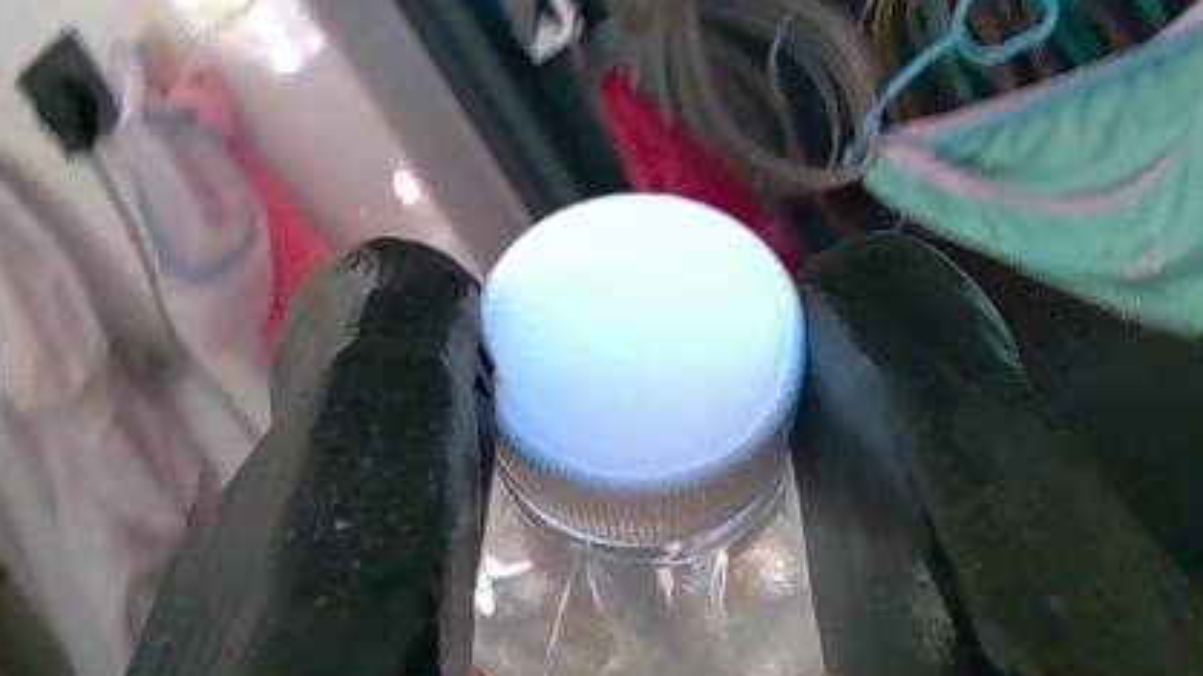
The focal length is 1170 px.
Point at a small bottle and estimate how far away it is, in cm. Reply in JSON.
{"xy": [643, 596], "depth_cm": 11.1}
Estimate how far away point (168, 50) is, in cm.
90.2
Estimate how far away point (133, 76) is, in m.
0.916
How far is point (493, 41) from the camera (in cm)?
73.0
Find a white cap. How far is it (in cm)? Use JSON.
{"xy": [643, 323], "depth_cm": 9.9}
